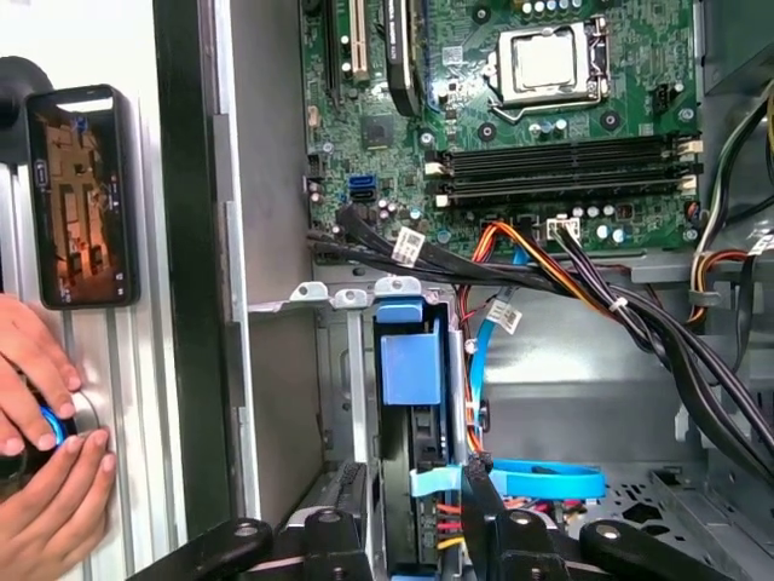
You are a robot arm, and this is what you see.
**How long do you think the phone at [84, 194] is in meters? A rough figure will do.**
0.17 m

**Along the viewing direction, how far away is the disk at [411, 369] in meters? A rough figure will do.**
0.18 m

